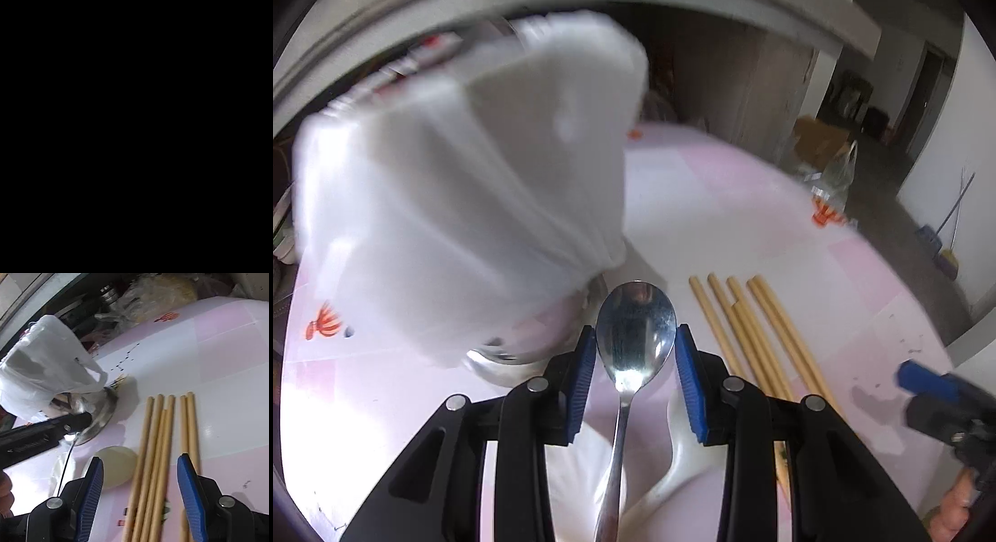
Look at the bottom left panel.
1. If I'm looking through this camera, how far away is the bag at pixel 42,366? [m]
0.242 m
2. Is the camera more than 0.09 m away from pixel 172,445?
yes
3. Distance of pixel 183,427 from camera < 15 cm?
no
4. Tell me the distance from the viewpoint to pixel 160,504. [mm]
178 mm
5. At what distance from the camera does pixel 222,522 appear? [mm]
70 mm
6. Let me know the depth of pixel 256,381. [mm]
205 mm
